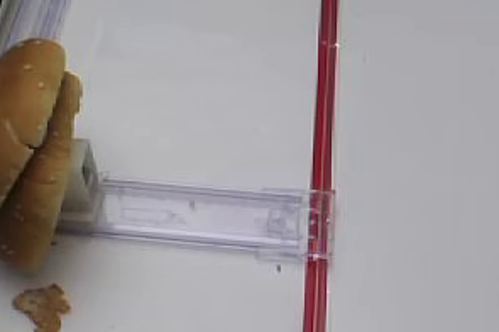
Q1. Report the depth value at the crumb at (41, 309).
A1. approx. 37.3 centimeters

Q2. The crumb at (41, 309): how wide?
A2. approx. 2.0 centimeters

